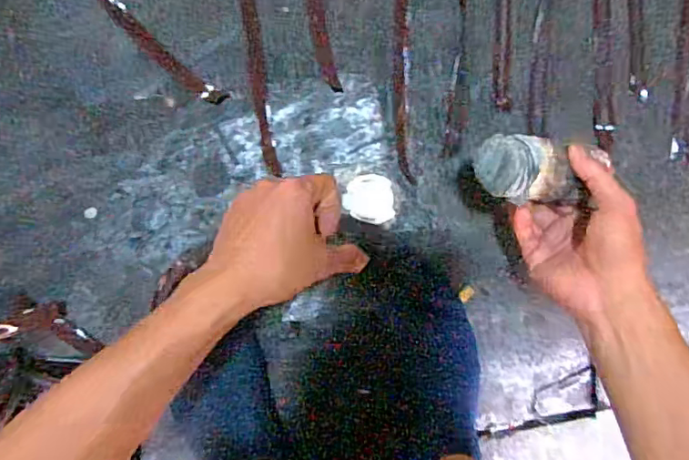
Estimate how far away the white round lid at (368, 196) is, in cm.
52.5
